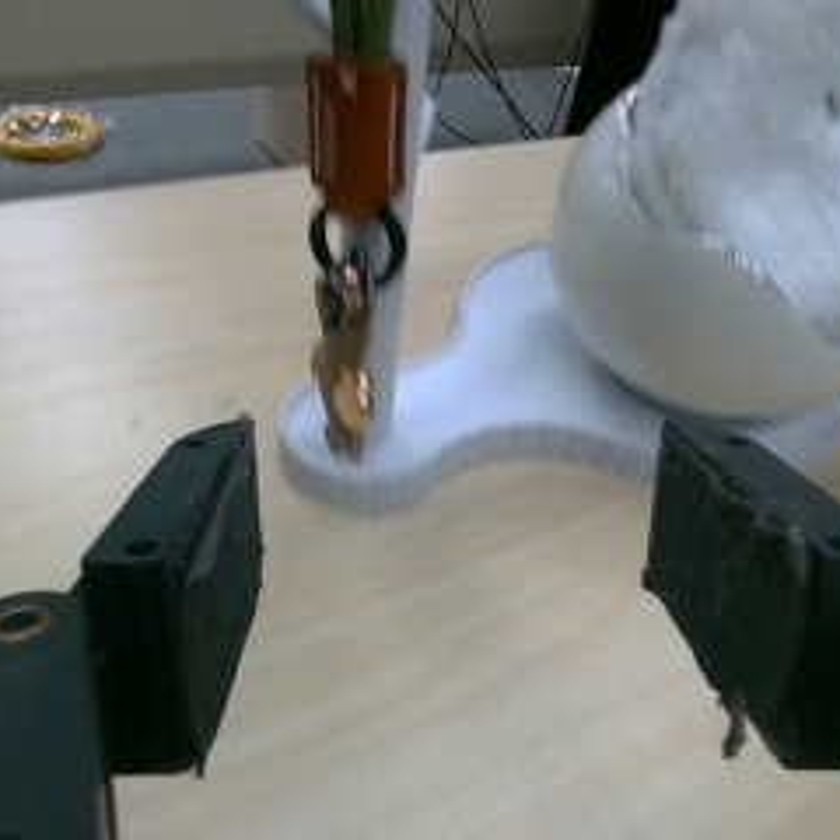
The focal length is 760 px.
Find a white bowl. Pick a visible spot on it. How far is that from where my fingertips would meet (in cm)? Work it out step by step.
Where the fingertips would meet: at (463, 470), depth ≈ 11.4 cm
White bowl: at (680, 316), depth ≈ 23.4 cm
Forward = object depth - fingertip depth = 23.4 - 11.4 = 12.0 cm
Right of the fingertips ≈ 7.7 cm
Down from the fingertips ≈ -4.0 cm
Total distance = √(forward² + right² + down²) = √(12.0² + 7.7² + (-4.0)²) = 14.8 cm
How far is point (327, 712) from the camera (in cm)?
19.7
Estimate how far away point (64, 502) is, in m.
0.245
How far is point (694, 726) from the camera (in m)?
0.203
